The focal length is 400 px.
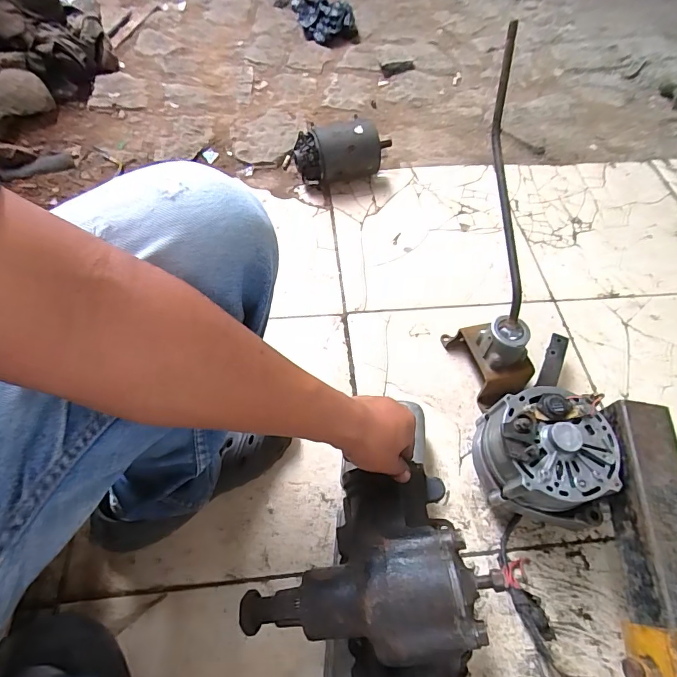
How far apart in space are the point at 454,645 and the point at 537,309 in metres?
0.564

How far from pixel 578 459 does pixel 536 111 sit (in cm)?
82.9

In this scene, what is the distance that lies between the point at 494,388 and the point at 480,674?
0.357 metres

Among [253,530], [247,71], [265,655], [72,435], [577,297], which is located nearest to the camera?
[72,435]

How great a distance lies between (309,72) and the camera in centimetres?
103.6

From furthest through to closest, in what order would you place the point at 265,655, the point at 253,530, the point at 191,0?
the point at 191,0, the point at 253,530, the point at 265,655

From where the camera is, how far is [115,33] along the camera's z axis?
3.469 feet

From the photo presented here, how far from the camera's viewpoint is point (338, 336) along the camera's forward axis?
70.7 cm

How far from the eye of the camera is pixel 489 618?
0.509 m

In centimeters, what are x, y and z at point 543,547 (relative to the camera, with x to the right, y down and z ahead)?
(27.7, 28.3, 54.6)

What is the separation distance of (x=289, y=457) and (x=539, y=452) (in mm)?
335

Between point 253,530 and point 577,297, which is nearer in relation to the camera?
point 253,530

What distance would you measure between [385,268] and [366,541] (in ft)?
1.707

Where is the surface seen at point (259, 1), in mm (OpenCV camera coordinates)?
(-227, -969, 1160)

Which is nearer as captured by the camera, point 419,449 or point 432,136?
point 419,449

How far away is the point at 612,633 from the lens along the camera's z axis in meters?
0.500

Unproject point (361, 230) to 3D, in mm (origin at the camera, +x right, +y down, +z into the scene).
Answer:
(48, -222, 830)

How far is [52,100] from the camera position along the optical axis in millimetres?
859

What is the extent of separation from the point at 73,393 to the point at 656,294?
892 mm

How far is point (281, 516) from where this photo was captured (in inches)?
22.18

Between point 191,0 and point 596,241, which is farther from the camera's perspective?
point 191,0

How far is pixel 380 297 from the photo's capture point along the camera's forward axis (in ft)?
2.454

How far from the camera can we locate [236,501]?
1.866ft
